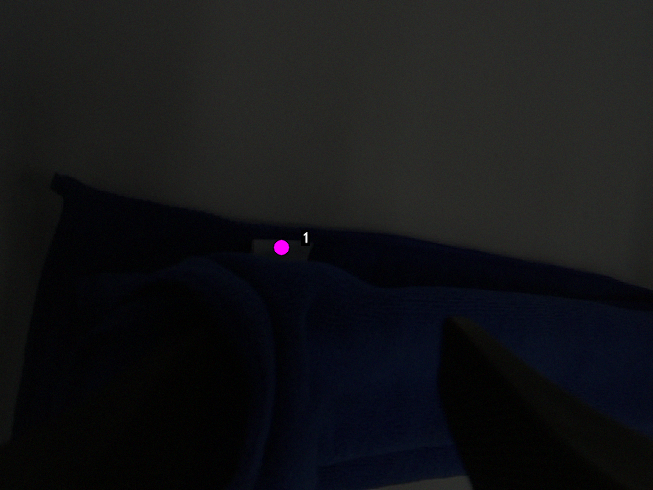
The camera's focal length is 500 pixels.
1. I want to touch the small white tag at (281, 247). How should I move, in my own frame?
left 1.4 centimeters, up 0.2 centimeters and forward 6.0 centimeters
